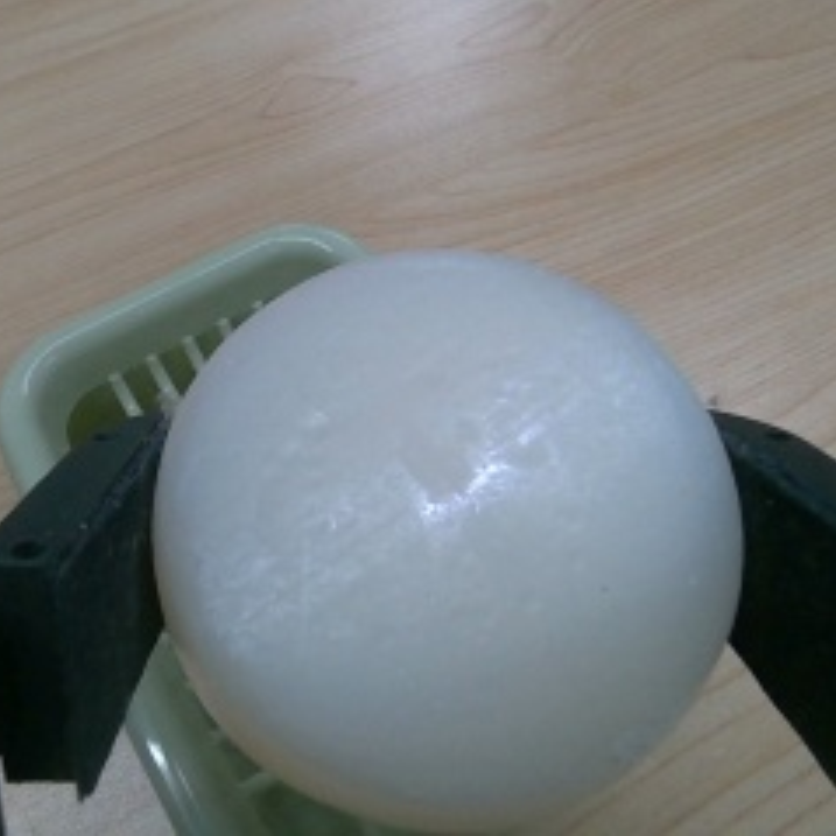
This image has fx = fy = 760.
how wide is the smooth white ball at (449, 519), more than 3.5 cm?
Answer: yes
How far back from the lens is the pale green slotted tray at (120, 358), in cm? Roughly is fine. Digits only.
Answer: 16
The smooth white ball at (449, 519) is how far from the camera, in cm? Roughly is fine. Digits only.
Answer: 7
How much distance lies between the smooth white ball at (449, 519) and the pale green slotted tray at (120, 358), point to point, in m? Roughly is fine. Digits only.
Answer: 0.11
